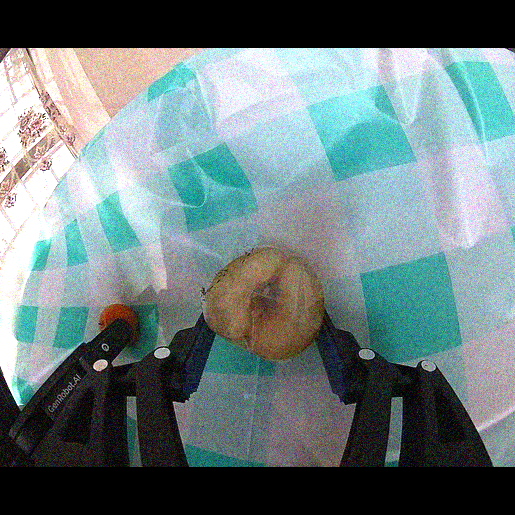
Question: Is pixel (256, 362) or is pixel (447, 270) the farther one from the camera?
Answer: pixel (256, 362)

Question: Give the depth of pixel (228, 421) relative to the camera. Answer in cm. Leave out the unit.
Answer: 10.7

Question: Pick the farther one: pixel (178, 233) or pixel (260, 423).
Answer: pixel (178, 233)

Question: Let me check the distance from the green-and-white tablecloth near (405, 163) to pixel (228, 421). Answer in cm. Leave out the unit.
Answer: 19.2

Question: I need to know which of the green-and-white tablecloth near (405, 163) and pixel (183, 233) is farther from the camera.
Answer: pixel (183, 233)

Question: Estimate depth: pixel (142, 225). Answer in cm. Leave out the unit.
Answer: 16.9

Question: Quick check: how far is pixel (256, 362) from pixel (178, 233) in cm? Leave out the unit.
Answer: 11.3

